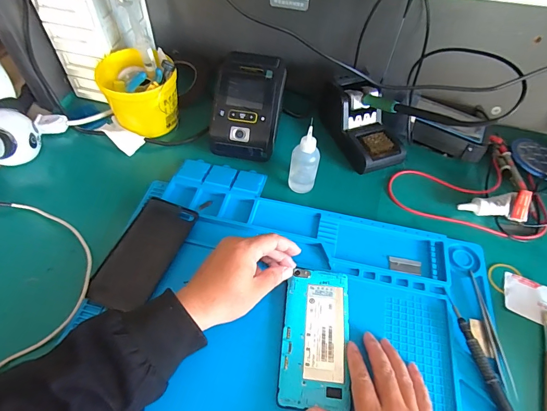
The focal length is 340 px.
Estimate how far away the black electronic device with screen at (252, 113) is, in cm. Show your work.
Edges: (256, 54), (238, 158)
Real size parallel to the image plane ≈ 15.8 cm
Apparent size = √((256 − 238)² + (158 − 54)²) = 106 px
Depth = focal length × real size / apparent size = 340 × 15.8 / 106 = 50.7 cm
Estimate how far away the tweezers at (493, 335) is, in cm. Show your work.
Edges: (469, 270), (516, 400)
Real size parallel to the image plane ≈ 15.2 cm
Apparent size = √((516 − 469)² + (400 − 270)²) = 138 px
Depth = focal length × real size / apparent size = 340 × 15.2 / 138 = 37.4 cm
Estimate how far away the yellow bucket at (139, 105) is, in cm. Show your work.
Edges: (136, 49), (137, 134)
Real size parallel to the image plane ≈ 12.8 cm
Apparent size = √((137 − 136)² + (134 − 49)²) = 85 px
Depth = focal length × real size / apparent size = 340 × 12.8 / 85 = 51.2 cm
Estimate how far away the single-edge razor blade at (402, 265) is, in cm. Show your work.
Edges: (388, 262), (421, 268)
Real size parallel to the image plane ≈ 4.2 cm
Apparent size = √((421 − 388)² + (268 − 262)²) = 34 px
Depth = focal length × real size / apparent size = 340 × 4.2 / 34 = 42.0 cm
